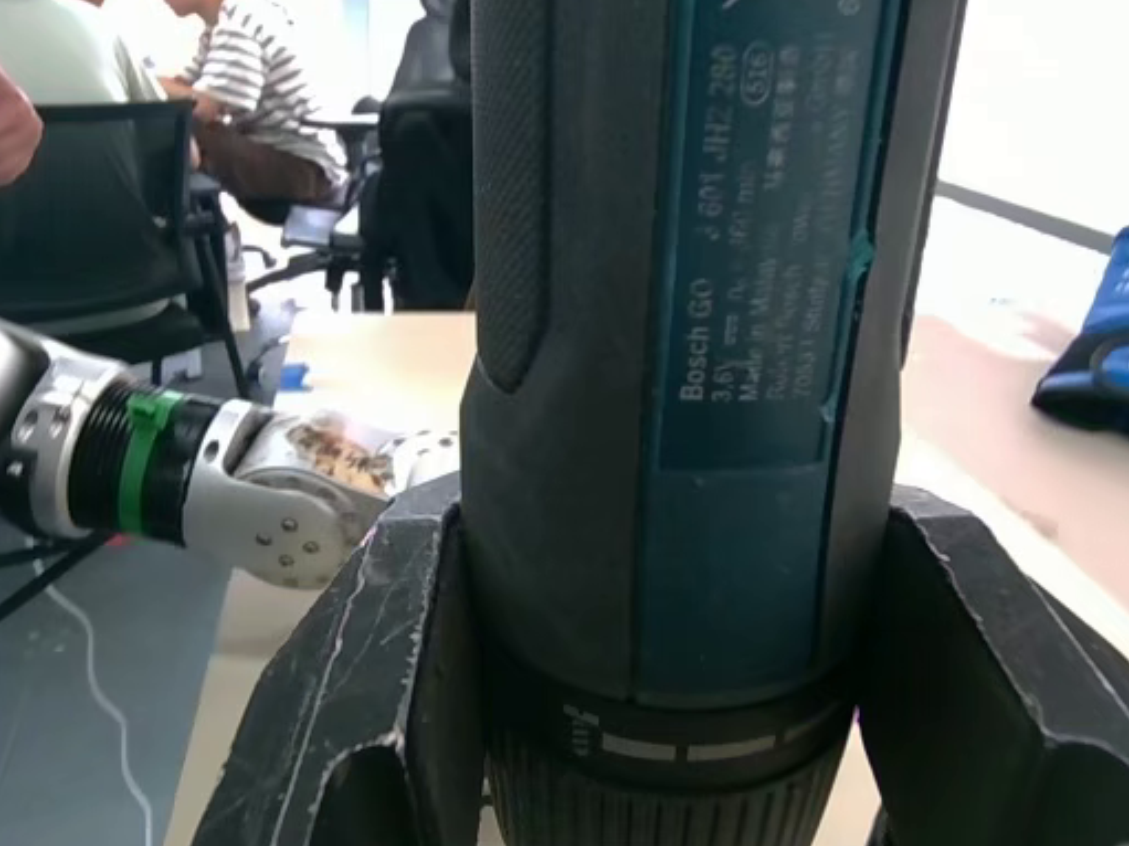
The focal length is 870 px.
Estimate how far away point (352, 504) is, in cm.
29.6
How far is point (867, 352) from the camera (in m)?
0.062
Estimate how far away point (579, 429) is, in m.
0.062
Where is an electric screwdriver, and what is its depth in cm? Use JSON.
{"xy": [714, 51], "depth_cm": 5.5}
